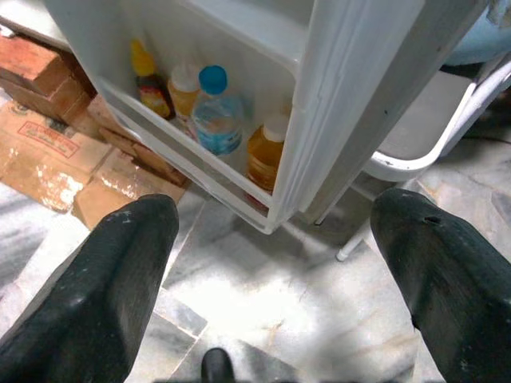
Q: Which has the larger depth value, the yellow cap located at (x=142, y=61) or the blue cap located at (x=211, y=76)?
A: yellow cap
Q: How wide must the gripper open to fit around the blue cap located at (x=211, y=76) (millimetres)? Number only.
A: 31
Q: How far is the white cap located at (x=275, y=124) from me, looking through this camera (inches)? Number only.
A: 14.8
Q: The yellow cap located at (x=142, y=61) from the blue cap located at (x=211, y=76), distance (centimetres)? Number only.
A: 18.0
